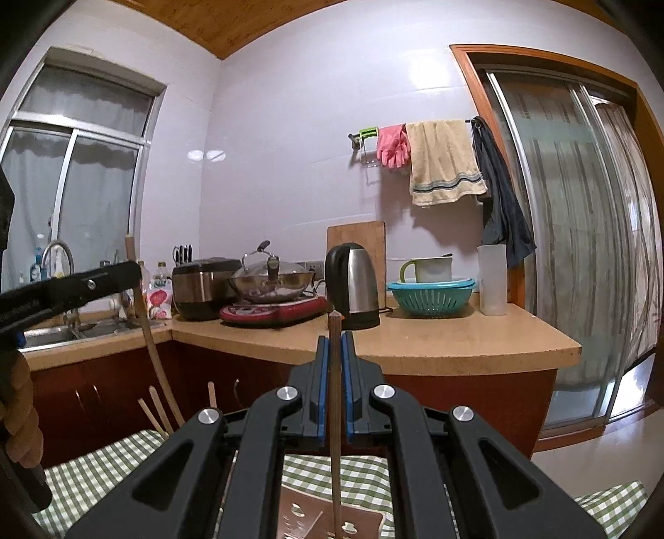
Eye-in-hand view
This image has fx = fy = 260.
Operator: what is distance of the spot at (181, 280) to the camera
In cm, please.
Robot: Depth: 87.0 centimetres.
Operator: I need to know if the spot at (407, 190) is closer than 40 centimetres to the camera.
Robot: No
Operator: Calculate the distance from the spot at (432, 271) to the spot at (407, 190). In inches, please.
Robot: Best guess: 15.6 inches.
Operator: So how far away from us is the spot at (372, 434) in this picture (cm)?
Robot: It's about 6.5 centimetres away.
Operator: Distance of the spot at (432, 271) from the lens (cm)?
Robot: I'd estimate 77.4 centimetres.
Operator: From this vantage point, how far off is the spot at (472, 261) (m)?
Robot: It's roughly 0.880 metres from the lens.
